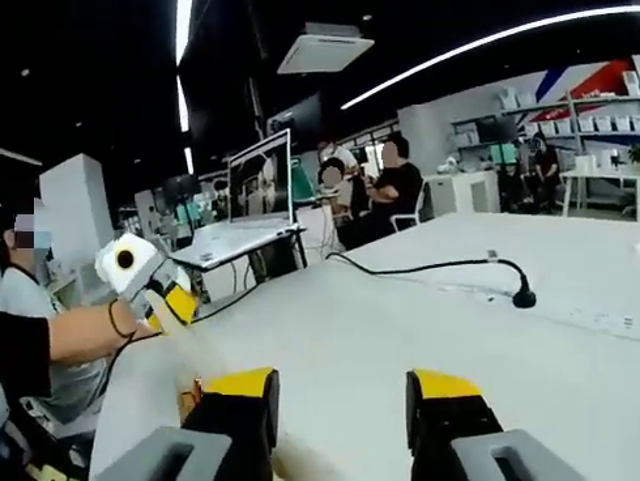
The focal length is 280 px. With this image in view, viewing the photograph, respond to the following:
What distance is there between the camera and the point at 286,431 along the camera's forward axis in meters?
0.213

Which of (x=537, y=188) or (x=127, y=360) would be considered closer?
(x=127, y=360)

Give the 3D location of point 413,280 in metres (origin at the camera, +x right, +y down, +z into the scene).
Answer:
(0.172, 0.074, 0.485)

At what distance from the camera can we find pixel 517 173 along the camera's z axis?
312.4cm

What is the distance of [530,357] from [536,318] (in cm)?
8.1

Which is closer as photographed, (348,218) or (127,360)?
(127,360)

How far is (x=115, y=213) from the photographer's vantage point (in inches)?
150.40

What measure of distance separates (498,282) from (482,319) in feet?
0.378

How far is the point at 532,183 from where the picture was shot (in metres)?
2.992

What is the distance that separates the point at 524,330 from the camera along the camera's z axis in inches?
9.78

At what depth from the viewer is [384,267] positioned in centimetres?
59.2

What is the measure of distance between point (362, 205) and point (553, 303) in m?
2.569

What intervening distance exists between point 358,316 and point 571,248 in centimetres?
46.7

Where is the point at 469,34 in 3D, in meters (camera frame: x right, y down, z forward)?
(1.892, -2.777, 2.479)

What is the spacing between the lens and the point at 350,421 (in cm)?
21.2

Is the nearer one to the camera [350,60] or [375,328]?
[375,328]

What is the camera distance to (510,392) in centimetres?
17.7
